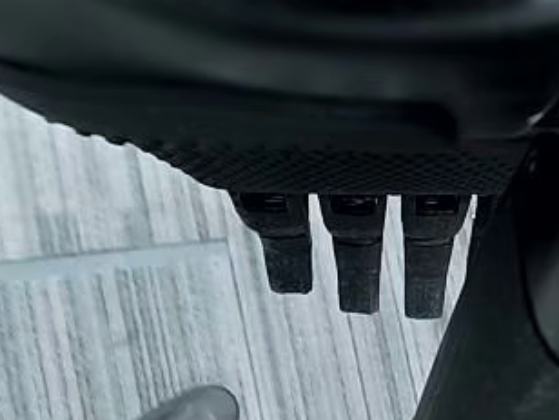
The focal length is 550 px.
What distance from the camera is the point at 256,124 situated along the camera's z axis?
0.070 meters

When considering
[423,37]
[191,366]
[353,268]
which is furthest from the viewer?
[191,366]

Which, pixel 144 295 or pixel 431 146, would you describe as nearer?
pixel 431 146

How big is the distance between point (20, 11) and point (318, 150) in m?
0.036

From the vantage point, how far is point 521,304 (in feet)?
0.184

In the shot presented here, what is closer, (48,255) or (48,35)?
(48,35)

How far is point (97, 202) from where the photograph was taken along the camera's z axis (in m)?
0.612

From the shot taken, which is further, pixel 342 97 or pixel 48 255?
pixel 48 255

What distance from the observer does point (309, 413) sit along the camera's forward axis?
23.10 inches

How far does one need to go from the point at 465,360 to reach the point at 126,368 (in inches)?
22.00

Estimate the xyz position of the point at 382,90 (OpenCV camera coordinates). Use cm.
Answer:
(1.1, -1.3, 6.1)

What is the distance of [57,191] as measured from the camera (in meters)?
0.609

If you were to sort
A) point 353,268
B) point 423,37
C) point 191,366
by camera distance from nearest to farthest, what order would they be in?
point 423,37, point 353,268, point 191,366

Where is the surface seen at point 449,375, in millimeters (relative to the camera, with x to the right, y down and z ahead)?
(22, 21, 67)

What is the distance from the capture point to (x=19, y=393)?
561mm

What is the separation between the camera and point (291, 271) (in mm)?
163

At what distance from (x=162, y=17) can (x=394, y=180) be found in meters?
0.042

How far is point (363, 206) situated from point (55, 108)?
66 mm

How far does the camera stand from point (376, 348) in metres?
0.613

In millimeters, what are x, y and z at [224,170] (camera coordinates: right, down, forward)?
(-8, -6, 92)

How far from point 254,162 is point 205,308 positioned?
53.0 cm

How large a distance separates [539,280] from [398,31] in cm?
2.9

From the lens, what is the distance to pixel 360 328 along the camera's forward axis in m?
0.616
